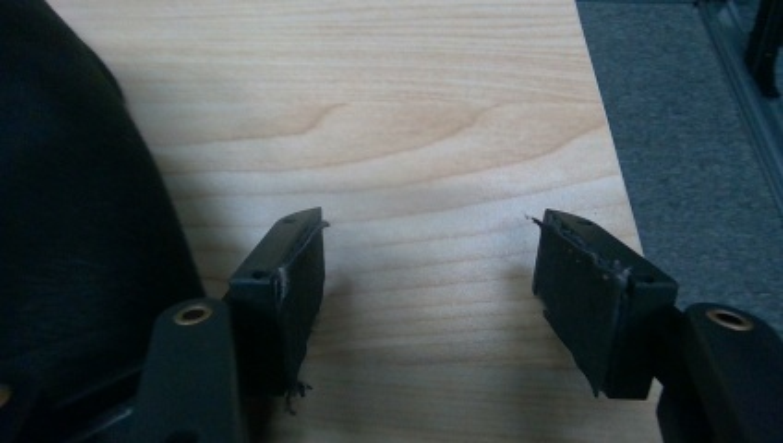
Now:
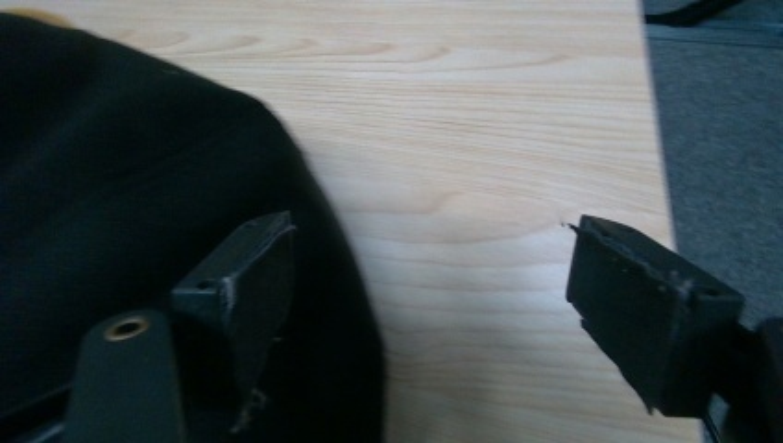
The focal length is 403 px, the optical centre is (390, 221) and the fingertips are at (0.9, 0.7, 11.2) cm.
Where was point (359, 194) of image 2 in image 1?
[211, 121]
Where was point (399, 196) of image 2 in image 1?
[265, 117]
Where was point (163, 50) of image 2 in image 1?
out of view
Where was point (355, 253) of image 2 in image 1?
[194, 194]
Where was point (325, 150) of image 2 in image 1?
[167, 74]
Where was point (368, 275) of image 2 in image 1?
[219, 219]
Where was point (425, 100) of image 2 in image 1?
[298, 5]
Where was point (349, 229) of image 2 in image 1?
[194, 165]
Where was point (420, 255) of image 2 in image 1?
[293, 185]
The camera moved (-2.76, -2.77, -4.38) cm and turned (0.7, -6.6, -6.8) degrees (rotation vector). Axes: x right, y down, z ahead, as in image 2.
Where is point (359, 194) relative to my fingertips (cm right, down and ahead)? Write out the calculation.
In image 1: (211, 121)
Lens distortion: small
With the camera's turn undone = (211, 121) rotated by (-0.7, 6.6, 6.8) degrees = (276, 113)
Parallax in x = 276 - 359 = -83 px
Pixels from centre = 276 - 390 = -114 px
Depth = (focal length · move right - pixels from centre · move ahead) / parallax = (403 · (-2.76) - (-114) · (-4.38)) / (-83) = (-1112.28 - 499.32) / (-83) = -1611.6 / (-83) = 19.4 cm
Right of the camera = (x - centre x) · depth / focal length = (359 - 390) · 19.4 / 403 = -1.5 cm
Down from the camera = (y - centre y) · depth / focal length = (194 - 221) · 19.4 / 403 = -1.3 cm
From the fingertips = (right, down, depth) - fingertips = (-1.5, -1.3, 19.4) - (0.9, 0.7, 11.2) = (-2.4, -2.0, 8.2) cm
Between the fingers? no
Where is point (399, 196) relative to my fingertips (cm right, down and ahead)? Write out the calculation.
In image 1: (265, 117)
Lens distortion: small
With the camera's turn undone = (265, 117) rotated by (-0.7, 6.6, 6.8) degrees = (327, 114)
Parallax in y = 114 - 196 = -82 px
Pixels from centre = 114 - 221 = -107 px
Depth = (focal length · move down - pixels from centre · move ahead) / parallax = (403 · (-2.77) - (-107) · (-4.38)) / (-82) = (-1116.31 - 468.66) / (-82) = -1584.97 / (-82) = 19.3 cm
Right of the camera = (x - centre x) · depth / focal length = (399 - 390) · 19.3 / 403 = 0.4 cm
Down from the camera = (y - centre y) · depth / focal length = (196 - 221) · 19.3 / 403 = -1.2 cm
From the fingertips = (right, down, depth) - fingertips = (0.4, -1.2, 19.3) - (0.9, 0.7, 11.2) = (-0.5, -1.9, 8.1) cm
Between the fingers? no
